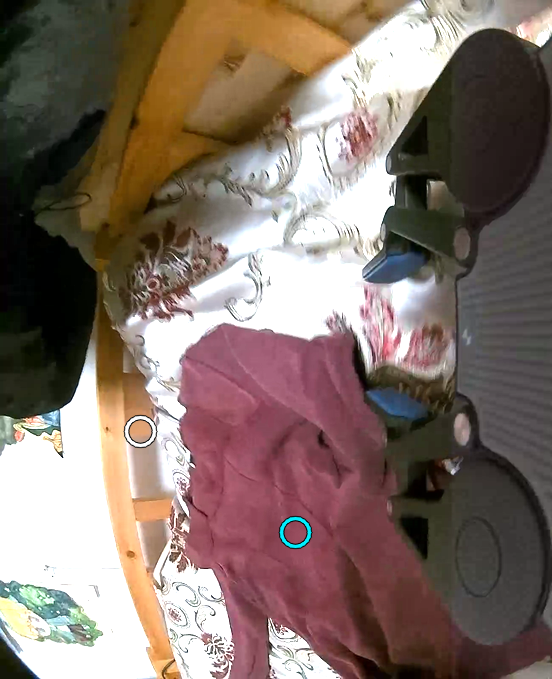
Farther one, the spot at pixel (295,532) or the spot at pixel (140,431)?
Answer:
Farther: the spot at pixel (140,431)
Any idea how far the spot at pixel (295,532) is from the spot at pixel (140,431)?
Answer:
About 385 mm, straight-line.
